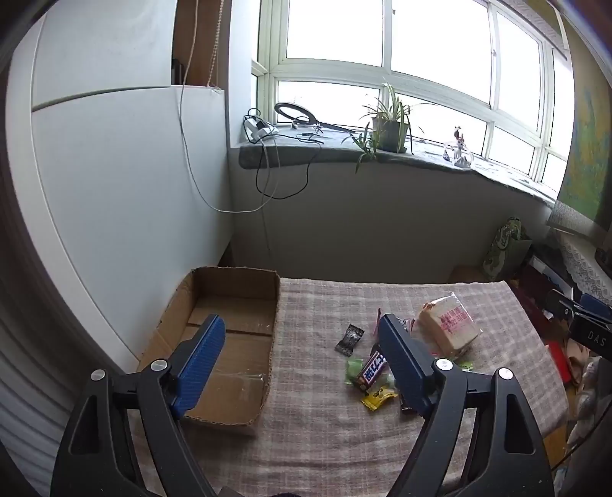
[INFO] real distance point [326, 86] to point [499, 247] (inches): 50.3
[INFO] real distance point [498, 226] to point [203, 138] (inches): 45.5
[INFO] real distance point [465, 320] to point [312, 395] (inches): 11.4
